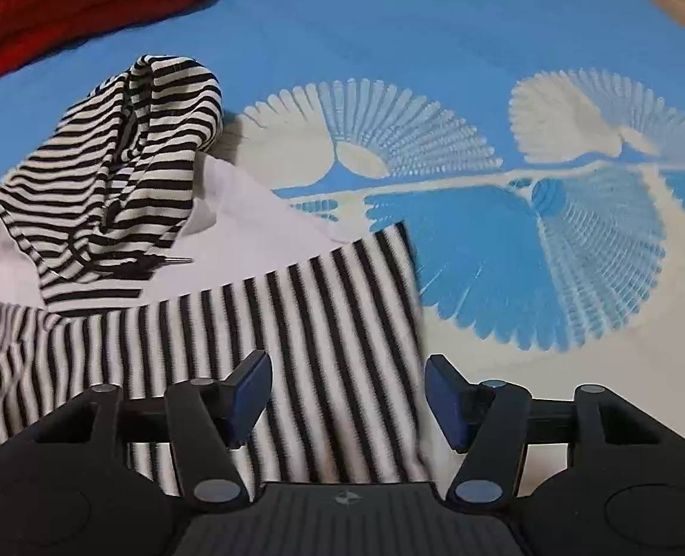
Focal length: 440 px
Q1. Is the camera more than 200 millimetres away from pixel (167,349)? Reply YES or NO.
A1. YES.

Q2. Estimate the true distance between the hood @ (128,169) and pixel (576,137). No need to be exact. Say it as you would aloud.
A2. Four hundred forty-two millimetres.

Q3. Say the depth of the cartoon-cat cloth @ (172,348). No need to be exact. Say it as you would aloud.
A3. Can't see any cartoon-cat cloth.

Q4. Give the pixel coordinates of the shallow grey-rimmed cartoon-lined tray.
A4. Not in this picture.

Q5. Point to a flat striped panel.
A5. (294,335)

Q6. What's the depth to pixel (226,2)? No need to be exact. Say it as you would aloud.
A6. Six hundred millimetres.

